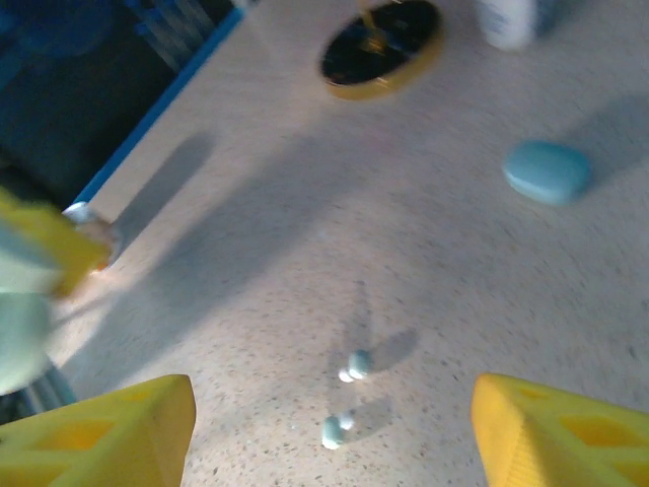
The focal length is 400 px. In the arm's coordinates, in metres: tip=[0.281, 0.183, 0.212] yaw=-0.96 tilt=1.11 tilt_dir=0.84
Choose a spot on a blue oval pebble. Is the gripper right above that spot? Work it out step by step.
Blue oval pebble: pixel (546, 171)
Going straight down, the gripper lands at: (467, 470)
Gap right in the image ~ 0.097 m
Gap up in the image ~ 0.185 m
Image right, in the arm's axes = (cos(yaw), sin(yaw)) = (cos(-0.96), sin(-0.96)) = (0.574, -0.819)
Image up, in the arm's axes = (-sin(yaw), cos(yaw)) = (0.819, 0.574)
Move = gap right * image right + gap up * image up = 0.097 * (0.574, -0.819) + 0.185 * (0.819, 0.574) = (0.207, 0.027) m
Target = tip + move = (0.281, 0.183) + (0.207, 0.027) = (0.488, 0.210) m
Distance to move = sqrt(0.207**2 + 0.027**2) = 0.209 m
Lined up (within 0.02 m)? 0.209 >= 0.02, so no
